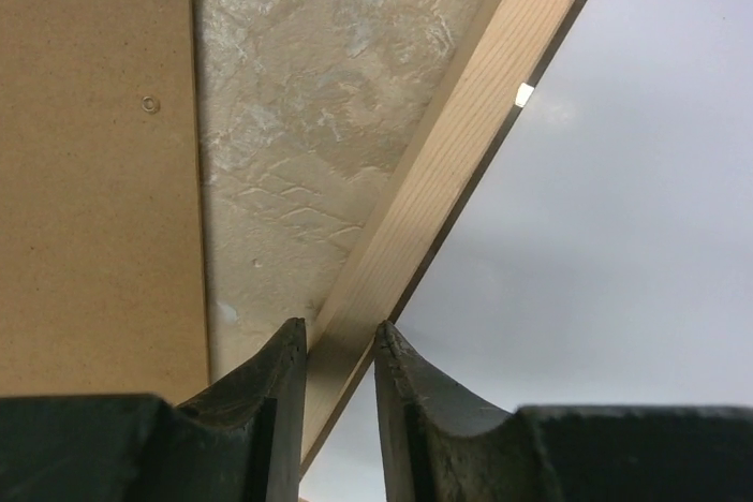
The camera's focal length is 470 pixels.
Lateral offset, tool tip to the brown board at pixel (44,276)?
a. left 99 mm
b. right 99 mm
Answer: a
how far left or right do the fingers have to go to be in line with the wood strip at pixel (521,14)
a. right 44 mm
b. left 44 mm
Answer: a
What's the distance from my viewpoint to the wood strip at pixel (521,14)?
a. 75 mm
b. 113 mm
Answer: b
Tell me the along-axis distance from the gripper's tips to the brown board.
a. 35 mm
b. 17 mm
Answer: b
